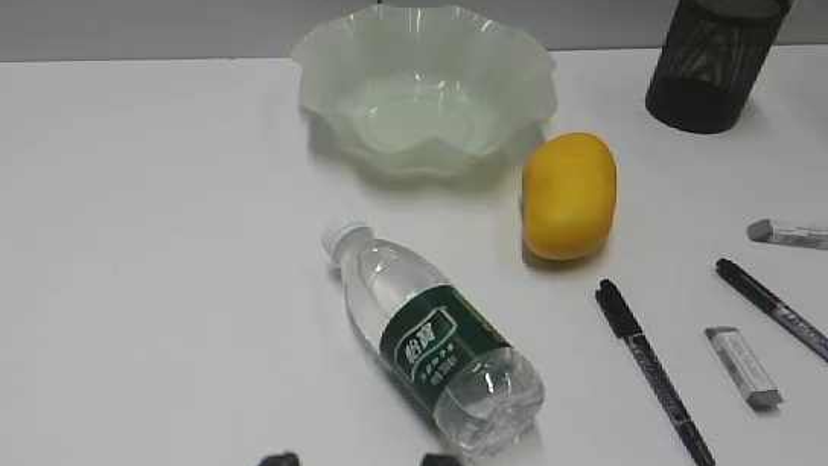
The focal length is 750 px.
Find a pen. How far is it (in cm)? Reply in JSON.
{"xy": [620, 317], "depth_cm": 47.3}
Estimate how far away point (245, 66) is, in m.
0.692
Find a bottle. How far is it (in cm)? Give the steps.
Position in the image: (481, 393)
Endpoints: (385, 361), (462, 299)
Size in the image = √((462 − 385)² + (361 − 299)²) = 99 px
True size ≈ 5.5 cm
Distance = focal length × true size ÷ size in the image = 750 × 5.5 ÷ 99 = 41.7 cm
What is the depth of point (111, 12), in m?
0.665
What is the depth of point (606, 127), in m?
0.633
